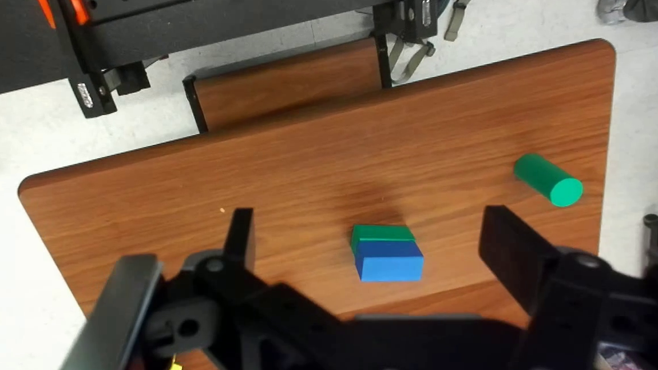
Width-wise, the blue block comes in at 40 millimeters.
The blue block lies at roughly 423 millimeters from the camera.
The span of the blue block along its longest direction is 67 millimeters.
